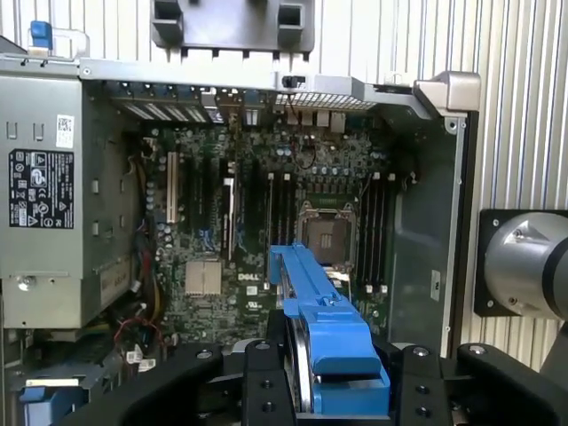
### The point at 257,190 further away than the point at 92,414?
Yes

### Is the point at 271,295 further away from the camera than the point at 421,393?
Yes

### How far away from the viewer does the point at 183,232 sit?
45cm

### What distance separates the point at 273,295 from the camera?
47cm

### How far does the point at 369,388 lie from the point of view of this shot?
11cm

